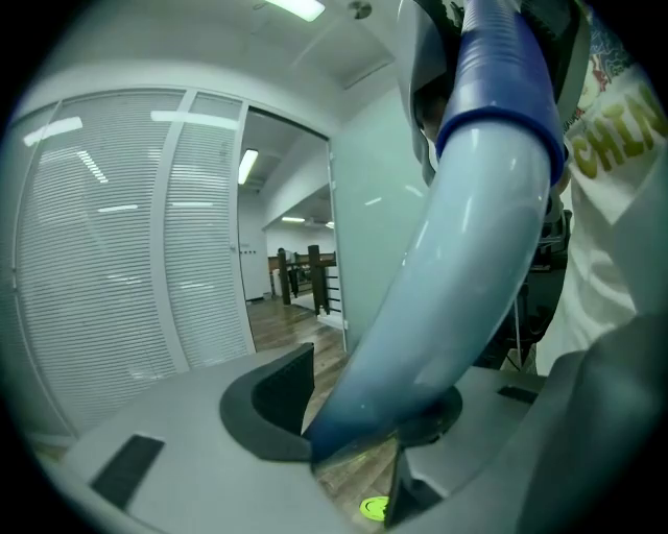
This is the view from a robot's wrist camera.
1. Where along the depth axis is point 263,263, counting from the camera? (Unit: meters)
4.676 m
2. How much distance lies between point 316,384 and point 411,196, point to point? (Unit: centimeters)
174.1 cm
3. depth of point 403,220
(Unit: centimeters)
108.1 cm
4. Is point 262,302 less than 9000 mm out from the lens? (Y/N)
Y
